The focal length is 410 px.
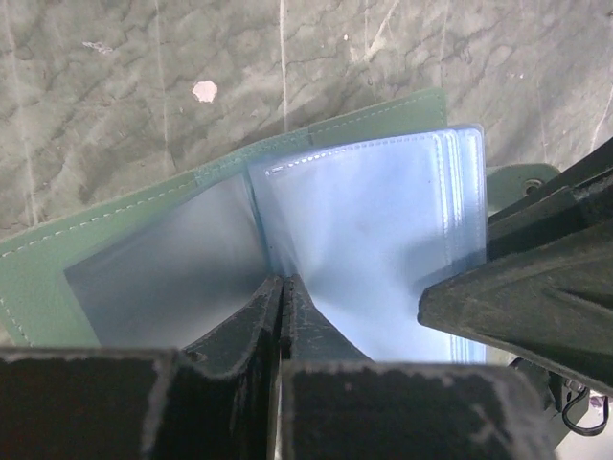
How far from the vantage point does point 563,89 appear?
22.5 cm

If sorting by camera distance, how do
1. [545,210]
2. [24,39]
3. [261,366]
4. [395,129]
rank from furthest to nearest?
1. [395,129]
2. [545,210]
3. [24,39]
4. [261,366]

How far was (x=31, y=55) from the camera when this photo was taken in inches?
3.92

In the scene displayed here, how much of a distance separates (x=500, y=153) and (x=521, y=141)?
1.7 cm

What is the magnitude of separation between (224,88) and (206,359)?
86mm

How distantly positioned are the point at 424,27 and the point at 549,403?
28.8cm

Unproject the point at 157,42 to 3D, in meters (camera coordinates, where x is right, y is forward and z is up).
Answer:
(-0.041, 0.114, 0.052)

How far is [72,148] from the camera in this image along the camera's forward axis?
0.109 metres

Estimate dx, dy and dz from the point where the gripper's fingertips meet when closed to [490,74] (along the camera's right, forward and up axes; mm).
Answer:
(93, 41, 90)

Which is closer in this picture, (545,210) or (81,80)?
(81,80)

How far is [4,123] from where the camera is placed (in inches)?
3.94

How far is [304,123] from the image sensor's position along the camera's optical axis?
0.474ft

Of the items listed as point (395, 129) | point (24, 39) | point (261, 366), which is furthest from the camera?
point (395, 129)

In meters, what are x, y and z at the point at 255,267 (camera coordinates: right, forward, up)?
(-0.018, 0.142, -0.013)

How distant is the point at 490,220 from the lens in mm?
139

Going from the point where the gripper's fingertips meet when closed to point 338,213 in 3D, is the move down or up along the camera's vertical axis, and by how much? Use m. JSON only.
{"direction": "up", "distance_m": 0.023}

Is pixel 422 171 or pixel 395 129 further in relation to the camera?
pixel 395 129

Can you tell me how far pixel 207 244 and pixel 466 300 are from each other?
8.0 centimetres

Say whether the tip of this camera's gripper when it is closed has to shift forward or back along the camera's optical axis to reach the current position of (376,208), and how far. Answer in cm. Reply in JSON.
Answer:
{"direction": "back", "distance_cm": 2.5}

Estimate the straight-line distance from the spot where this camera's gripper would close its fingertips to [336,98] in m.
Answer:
0.068

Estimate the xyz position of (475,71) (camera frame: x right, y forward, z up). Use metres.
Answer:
(0.075, 0.185, 0.071)

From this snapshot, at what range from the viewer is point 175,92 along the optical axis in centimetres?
12.0

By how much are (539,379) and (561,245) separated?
238mm

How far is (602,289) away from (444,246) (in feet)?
0.134

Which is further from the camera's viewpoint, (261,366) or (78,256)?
(78,256)

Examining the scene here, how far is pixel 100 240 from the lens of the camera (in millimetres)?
116

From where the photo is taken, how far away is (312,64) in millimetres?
141
